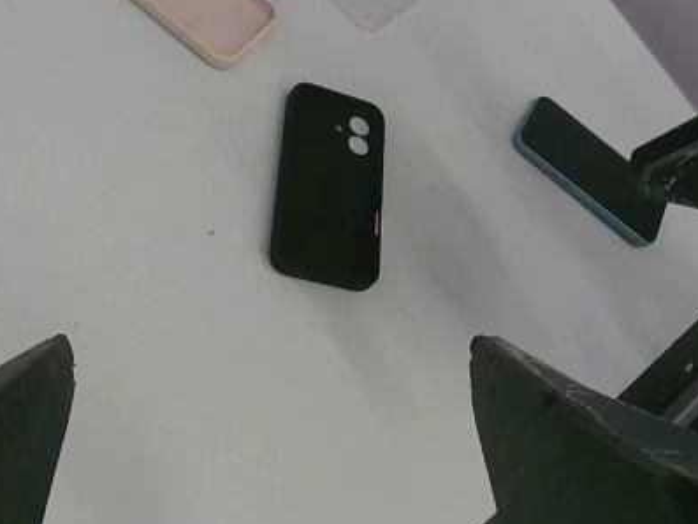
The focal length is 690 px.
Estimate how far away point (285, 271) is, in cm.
44.3
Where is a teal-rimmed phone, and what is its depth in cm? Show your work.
Location: (579, 160)
Edge pixels: (524, 116), (658, 227)
Span in the image = √((658 − 524)² + (227 − 116)²) = 174 px
Real span ≈ 14.8 cm
Distance from the camera = focal length × real span ÷ span in the image = 690 × 14.8 ÷ 174 = 58.7 cm
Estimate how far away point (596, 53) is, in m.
0.651
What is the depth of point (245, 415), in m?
0.402
